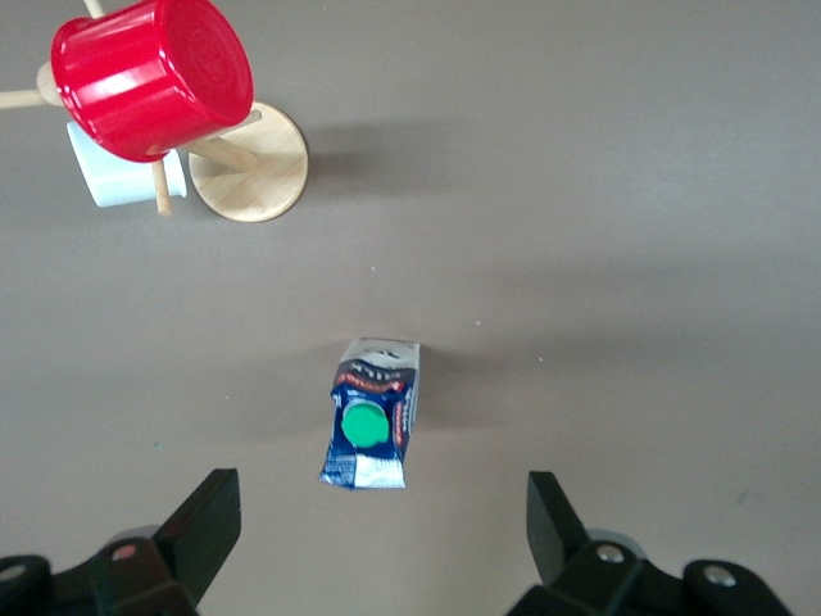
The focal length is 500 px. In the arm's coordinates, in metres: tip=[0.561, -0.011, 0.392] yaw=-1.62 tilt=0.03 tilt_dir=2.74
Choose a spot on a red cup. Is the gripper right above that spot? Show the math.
Red cup: pixel (152, 76)
Where the gripper would land: (410, 326)
Gap right in the picture ≈ -0.112 m
Gap up in the picture ≈ 0.169 m
Picture right, in the arm's axes = (cos(yaw), sin(yaw)) = (cos(-1.62), sin(-1.62)) = (-0.049, -0.999)
Picture up, in the arm's axes = (-sin(yaw), cos(yaw)) = (0.999, -0.049)
Move = gap right * picture right + gap up * picture up = -0.112 * (-0.049, -0.999) + 0.169 * (0.999, -0.049) = (0.174, 0.104) m
Goal = tip + move = (0.561, -0.011) + (0.174, 0.104) = (0.735, 0.093) m
Distance to move = sqrt(0.174^2 + 0.104^2) = 0.203 m
Lined up (within 0.02 m)? 0.203 >= 0.02, so no
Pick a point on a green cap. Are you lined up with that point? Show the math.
Green cap: pixel (366, 426)
Where the gripper would land: (410, 326)
Gap right in the picture ≈ -0.029 m
Gap up in the picture ≈ -0.045 m
Picture right, in the arm's axes = (cos(yaw), sin(yaw)) = (cos(-1.62), sin(-1.62)) = (-0.049, -0.999)
Picture up, in the arm's axes = (-sin(yaw), cos(yaw)) = (0.999, -0.049)
Move = gap right * picture right + gap up * picture up = -0.029 * (-0.049, -0.999) + (-0.045) * (0.999, -0.049) = (-0.044, 0.031) m
Goal = tip + move = (0.561, -0.011) + (-0.044, 0.031) = (0.517, 0.020) m
Distance to move = sqrt((-0.044)^2 + 0.031^2) = 0.054 m
Lined up (within 0.02 m)? 0.054 >= 0.02, so no
